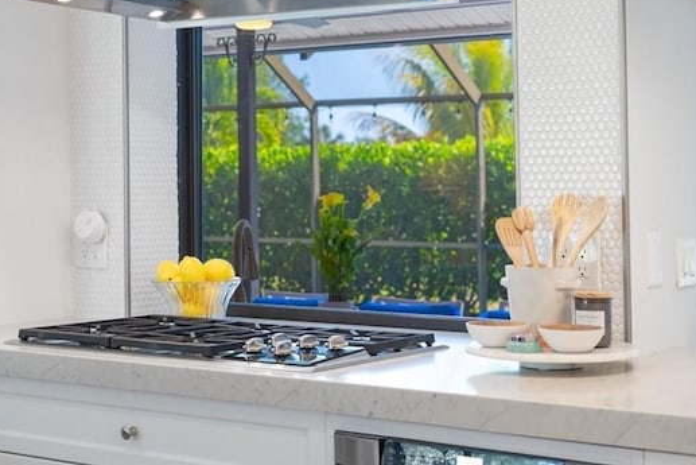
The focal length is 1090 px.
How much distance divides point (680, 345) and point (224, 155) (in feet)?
6.87

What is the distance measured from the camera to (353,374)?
2.03 m

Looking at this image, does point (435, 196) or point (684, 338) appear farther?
point (435, 196)

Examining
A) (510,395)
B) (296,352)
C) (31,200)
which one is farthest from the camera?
(31,200)

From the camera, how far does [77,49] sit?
3172mm

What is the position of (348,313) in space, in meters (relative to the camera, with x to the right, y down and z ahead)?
(0.00, 0.22, 3.00)

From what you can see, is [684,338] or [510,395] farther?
[684,338]

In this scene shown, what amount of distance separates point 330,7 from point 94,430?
1.09 metres

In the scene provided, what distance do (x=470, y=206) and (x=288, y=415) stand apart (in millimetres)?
4798

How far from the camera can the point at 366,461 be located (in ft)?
6.27

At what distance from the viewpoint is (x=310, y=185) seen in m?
6.56

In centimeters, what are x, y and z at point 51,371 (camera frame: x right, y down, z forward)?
(-63, 30, 233)

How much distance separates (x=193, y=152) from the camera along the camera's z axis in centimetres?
331

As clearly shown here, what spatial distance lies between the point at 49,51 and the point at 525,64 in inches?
56.8

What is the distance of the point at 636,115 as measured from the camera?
7.58ft

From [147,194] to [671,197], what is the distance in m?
1.49

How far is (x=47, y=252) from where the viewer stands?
3108mm

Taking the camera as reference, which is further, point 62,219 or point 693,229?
point 62,219

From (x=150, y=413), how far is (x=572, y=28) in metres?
1.20

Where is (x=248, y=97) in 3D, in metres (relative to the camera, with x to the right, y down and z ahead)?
(-0.33, -0.45, 3.67)

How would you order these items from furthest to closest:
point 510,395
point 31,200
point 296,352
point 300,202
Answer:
point 300,202
point 31,200
point 296,352
point 510,395

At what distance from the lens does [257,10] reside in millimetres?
2608

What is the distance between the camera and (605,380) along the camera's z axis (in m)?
1.93
